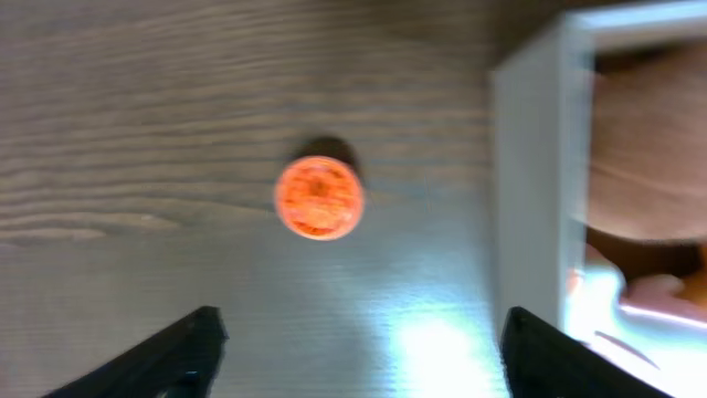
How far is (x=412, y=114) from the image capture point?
8.98 inches

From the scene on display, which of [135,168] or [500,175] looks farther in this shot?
[135,168]

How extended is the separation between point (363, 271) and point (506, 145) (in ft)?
0.400

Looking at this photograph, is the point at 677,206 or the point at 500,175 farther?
the point at 500,175

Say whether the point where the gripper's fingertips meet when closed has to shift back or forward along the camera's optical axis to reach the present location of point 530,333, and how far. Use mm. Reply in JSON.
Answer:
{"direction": "back", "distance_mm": 17}

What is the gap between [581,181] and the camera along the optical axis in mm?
153

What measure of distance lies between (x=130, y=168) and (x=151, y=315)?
0.111m

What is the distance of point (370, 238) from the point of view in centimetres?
24.4

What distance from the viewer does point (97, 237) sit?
26.3cm

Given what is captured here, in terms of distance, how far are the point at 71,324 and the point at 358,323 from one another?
22.6 centimetres

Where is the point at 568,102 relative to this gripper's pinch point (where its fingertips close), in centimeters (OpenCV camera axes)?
(7.5, -6.8, 2.9)

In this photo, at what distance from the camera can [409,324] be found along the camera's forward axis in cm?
25.1

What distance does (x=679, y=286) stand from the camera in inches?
7.19

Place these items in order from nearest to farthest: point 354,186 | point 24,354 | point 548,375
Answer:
1. point 548,375
2. point 354,186
3. point 24,354

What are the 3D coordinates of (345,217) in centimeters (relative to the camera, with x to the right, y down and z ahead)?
(-0.7, 1.1, 21.6)

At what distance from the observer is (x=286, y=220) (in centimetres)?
22.4

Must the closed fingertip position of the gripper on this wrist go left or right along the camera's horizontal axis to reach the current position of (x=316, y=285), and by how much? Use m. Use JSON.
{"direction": "left", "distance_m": 0.027}

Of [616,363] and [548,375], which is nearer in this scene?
[548,375]

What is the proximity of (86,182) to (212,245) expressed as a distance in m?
0.103

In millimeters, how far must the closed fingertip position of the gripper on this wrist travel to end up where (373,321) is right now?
167

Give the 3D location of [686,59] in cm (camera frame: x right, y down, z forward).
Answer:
(12.7, -5.4, 13.7)

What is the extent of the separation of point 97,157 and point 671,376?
35.7cm

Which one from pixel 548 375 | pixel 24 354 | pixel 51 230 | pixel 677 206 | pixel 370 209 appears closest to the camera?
pixel 548 375

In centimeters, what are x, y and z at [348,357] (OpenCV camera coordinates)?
(-0.5, 11.5, 26.0)

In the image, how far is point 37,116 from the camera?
0.252 metres

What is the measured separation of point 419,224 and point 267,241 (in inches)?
4.13

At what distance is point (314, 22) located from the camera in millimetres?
224
